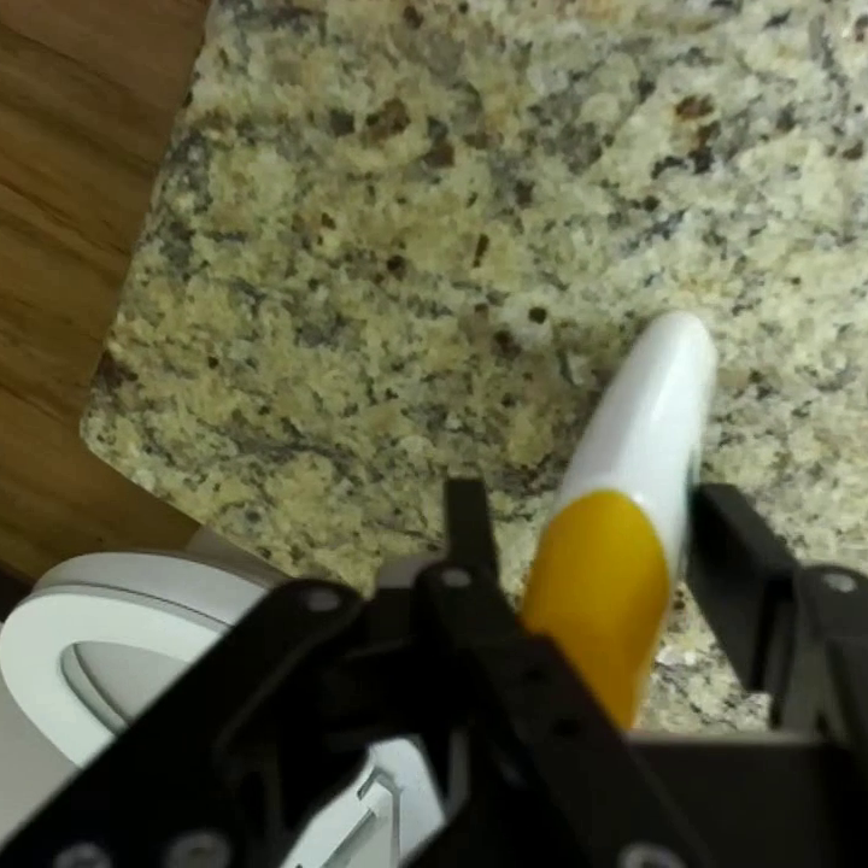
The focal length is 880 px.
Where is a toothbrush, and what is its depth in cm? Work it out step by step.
Position in the image: (616, 528)
Endpoints: (559, 491), (686, 530)
Size in the image = sqrt((686 - 559)**2 + (530 - 491)**2) = 133 px
Physical size ~ 2.3 cm
Depth = focal length * physical size / size in the image = 880 * 2.3 / 133 = 15.2 cm
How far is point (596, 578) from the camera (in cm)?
13.9
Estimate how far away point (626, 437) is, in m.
0.17
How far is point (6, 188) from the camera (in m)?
1.17
